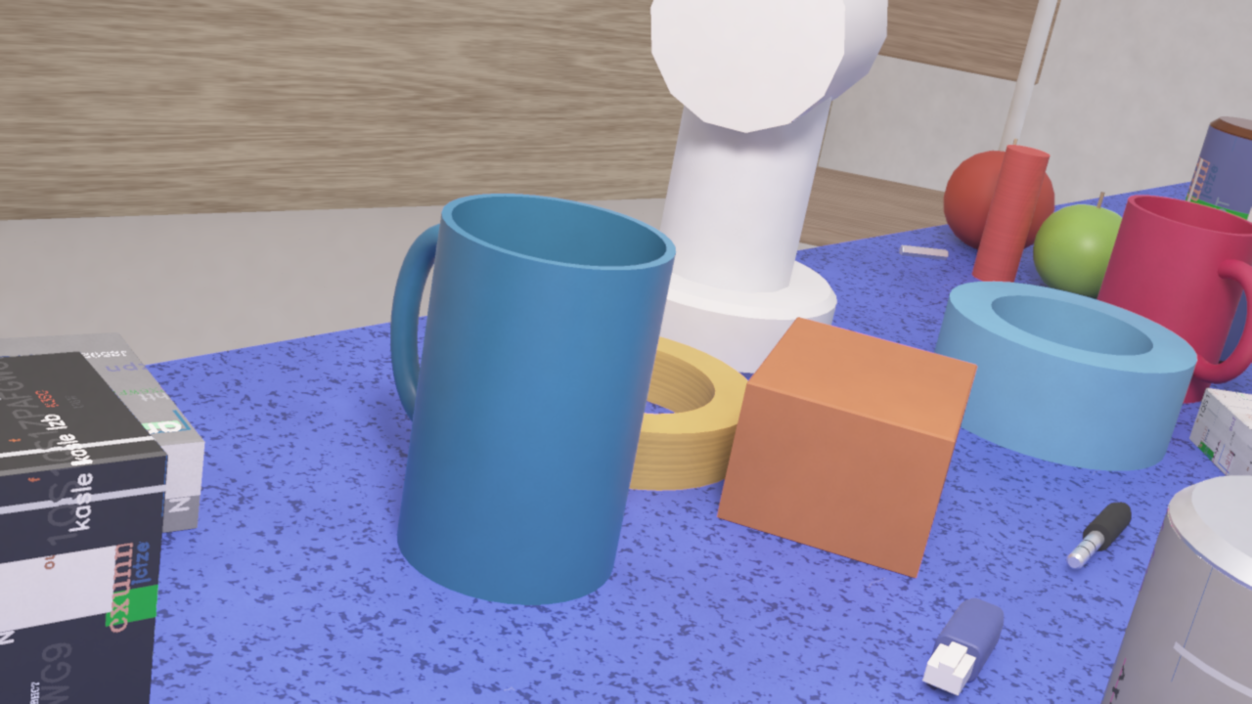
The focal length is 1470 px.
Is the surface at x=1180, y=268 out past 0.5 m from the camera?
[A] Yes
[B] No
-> A
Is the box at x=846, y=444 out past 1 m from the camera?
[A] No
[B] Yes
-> A
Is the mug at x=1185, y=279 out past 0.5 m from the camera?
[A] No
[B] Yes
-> B
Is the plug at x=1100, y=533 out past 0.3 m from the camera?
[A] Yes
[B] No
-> A
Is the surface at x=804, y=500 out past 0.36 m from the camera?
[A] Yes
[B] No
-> A
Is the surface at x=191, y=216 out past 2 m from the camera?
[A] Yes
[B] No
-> A
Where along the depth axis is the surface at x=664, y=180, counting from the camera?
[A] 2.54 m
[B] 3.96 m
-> B
